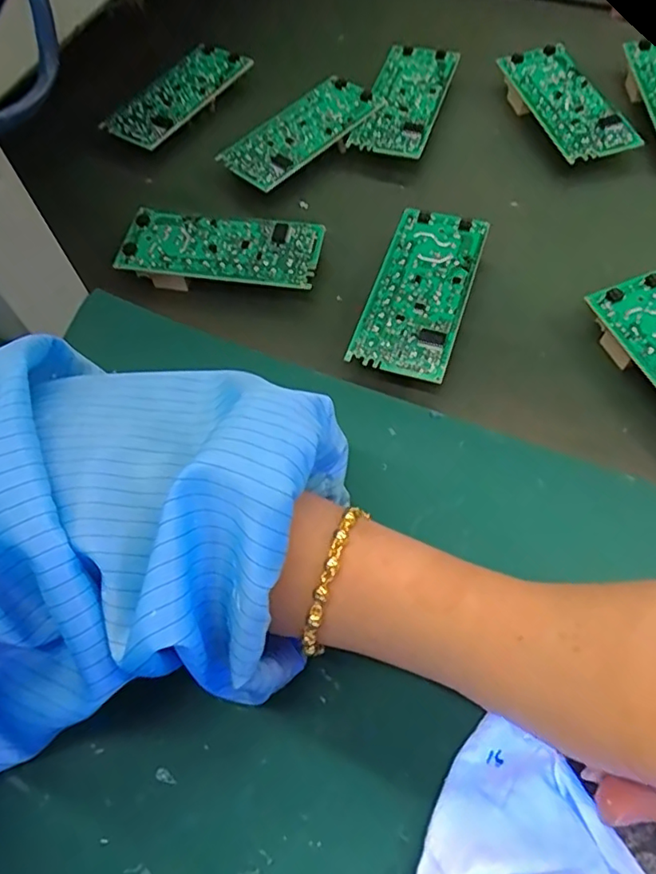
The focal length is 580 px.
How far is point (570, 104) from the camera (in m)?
0.363
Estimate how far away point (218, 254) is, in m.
0.312
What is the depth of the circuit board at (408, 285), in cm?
30.5
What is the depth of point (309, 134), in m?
0.364
